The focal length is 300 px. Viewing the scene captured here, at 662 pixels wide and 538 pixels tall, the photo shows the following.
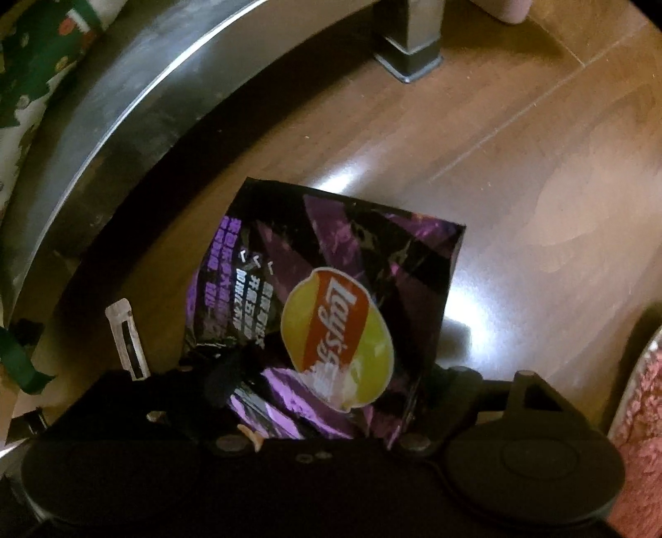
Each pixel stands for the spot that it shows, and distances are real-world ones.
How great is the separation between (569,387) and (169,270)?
0.282 m

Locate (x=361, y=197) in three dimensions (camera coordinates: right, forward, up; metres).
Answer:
(0.020, 0.170, 0.047)

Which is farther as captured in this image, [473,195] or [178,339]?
[178,339]

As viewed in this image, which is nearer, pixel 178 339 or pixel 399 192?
pixel 399 192

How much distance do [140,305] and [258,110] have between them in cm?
16.2

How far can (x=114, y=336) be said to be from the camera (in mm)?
203

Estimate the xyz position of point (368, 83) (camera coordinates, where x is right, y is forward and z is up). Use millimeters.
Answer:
(26, 167, 125)

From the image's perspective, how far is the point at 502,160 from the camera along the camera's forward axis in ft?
0.507

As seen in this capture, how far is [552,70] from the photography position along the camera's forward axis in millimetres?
142

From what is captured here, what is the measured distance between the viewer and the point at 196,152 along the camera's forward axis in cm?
19.0

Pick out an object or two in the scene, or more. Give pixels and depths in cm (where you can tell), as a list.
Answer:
- pink slipper [646,414]
- leg [410,46]: 14.5 cm

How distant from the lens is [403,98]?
0.163 m

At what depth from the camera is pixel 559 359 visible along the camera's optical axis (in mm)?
149

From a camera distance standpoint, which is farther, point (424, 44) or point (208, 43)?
point (424, 44)

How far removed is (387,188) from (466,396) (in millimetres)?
125

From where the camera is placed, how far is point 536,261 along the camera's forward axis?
152 millimetres

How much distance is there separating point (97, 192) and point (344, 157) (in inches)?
5.34

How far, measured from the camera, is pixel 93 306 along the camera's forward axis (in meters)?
0.211
